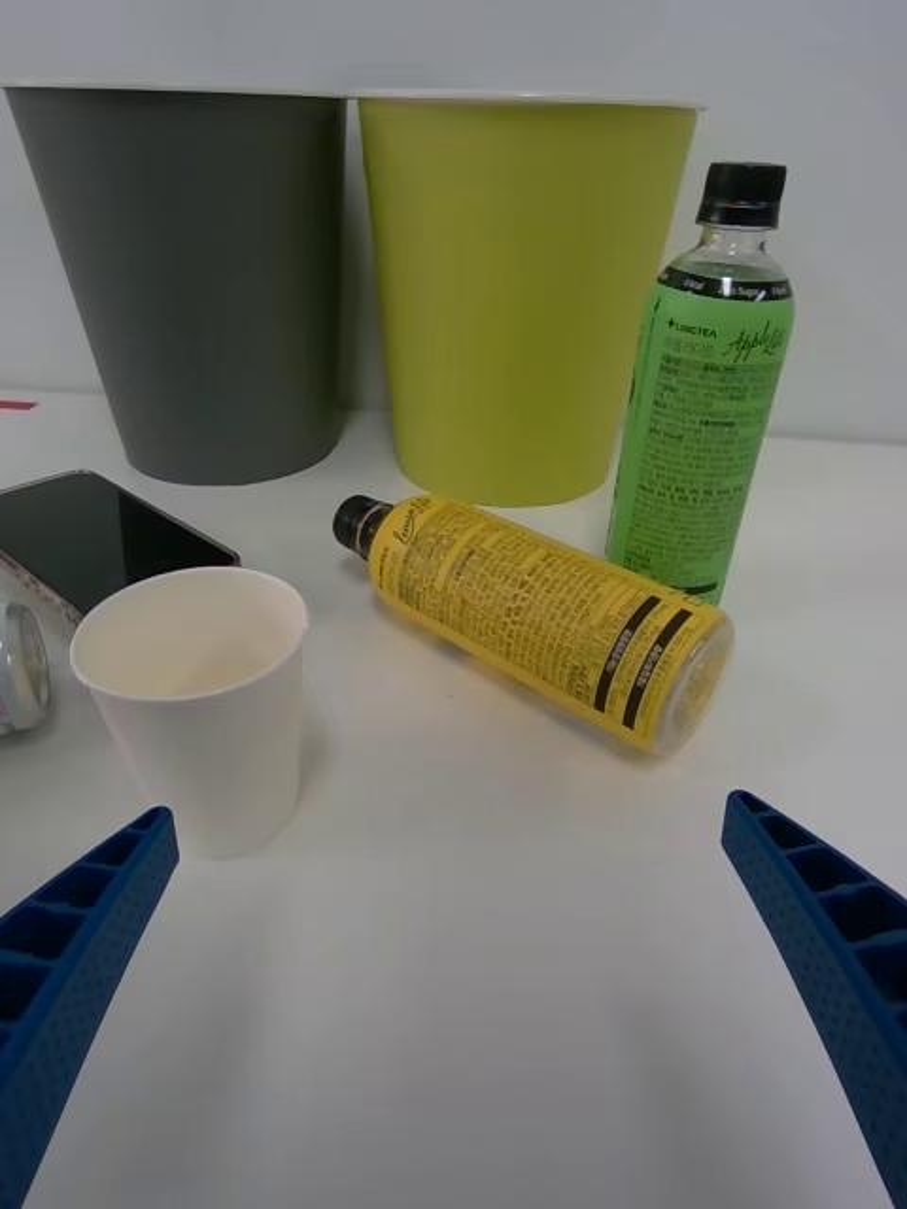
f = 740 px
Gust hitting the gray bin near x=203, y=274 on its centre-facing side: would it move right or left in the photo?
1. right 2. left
2.
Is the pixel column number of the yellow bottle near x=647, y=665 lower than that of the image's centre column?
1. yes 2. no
2.
